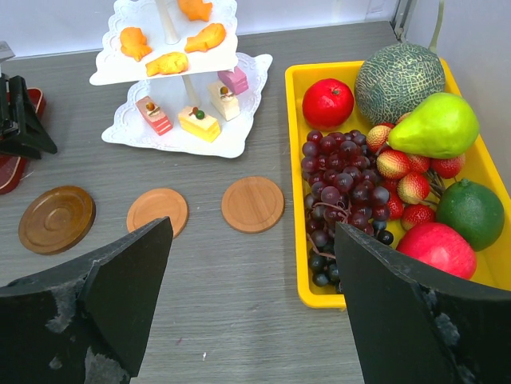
(1) When the yellow fruit tray near (x=493, y=260) is moved to the coaster near (x=252, y=202), does it go right or left in the photo?
Solution: Left.
(2) Would the fingertips undershoot the yellow fruit tray near (x=493, y=260) if the gripper advanced 5 cm? Return a boolean.
Solution: True
(3) Should the coaster near (x=252, y=202) go down or up in the frame in order to reach the yellow fruit tray near (x=493, y=260)?
Solution: Down.
